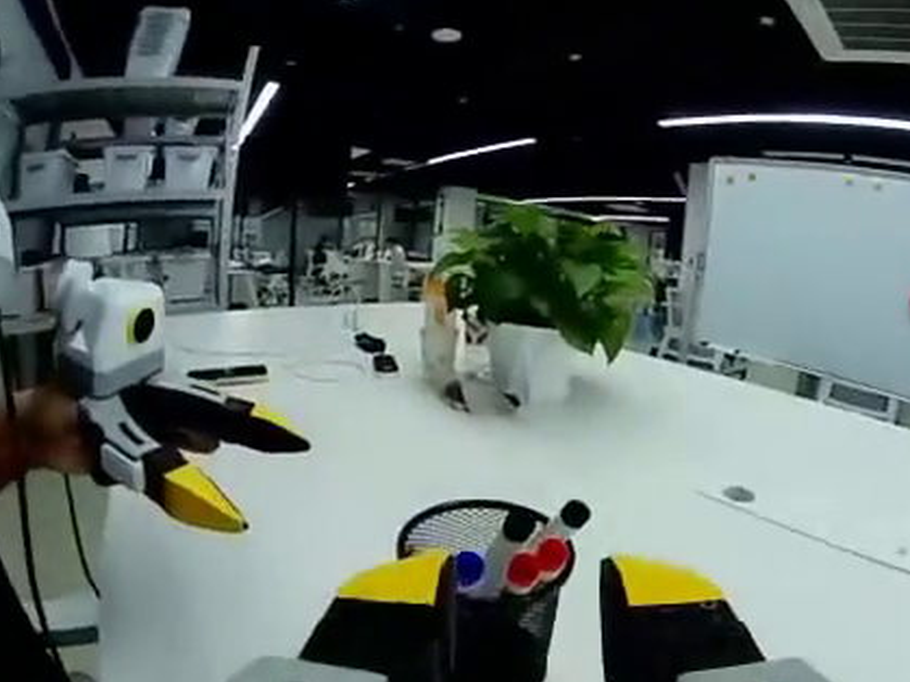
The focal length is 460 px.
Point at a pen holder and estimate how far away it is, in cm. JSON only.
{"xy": [500, 659], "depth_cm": 19.1}
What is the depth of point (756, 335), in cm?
126.9
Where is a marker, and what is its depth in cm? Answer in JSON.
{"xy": [517, 526], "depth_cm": 19.0}
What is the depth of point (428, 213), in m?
5.420
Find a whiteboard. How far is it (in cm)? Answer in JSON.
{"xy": [817, 250], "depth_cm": 109.1}
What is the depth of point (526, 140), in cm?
487.3
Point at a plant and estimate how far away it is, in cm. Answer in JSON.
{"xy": [537, 268], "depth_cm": 69.3}
